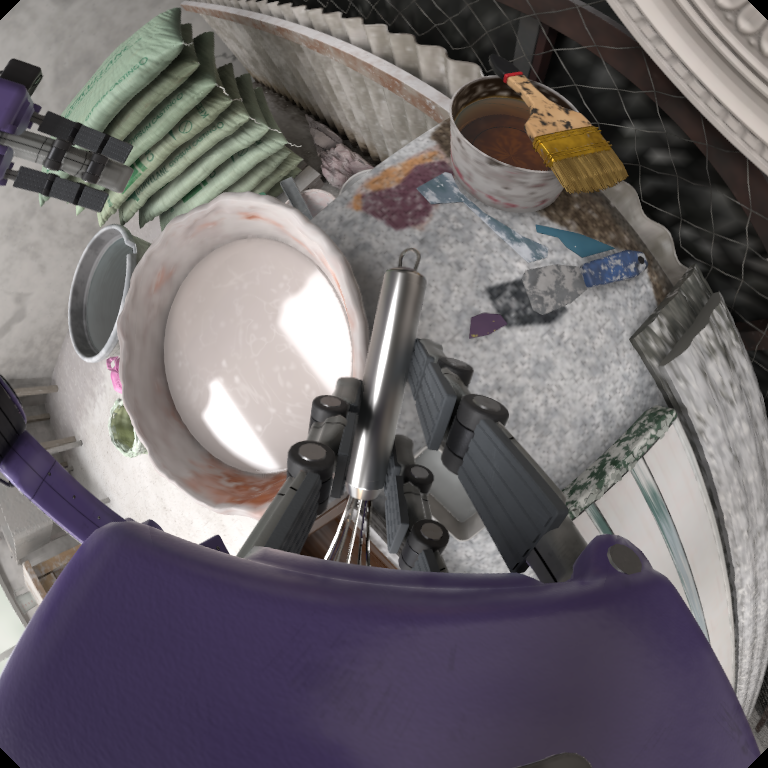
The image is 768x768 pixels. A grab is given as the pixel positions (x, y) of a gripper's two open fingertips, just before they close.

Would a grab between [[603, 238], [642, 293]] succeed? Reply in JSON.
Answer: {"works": true}

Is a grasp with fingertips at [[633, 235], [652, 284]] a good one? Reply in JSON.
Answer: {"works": false, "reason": "slips"}

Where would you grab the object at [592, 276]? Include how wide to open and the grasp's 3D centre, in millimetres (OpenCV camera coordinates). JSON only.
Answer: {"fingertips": [[604, 247], [621, 291]], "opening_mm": 53, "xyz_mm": [253, -126, 272]}

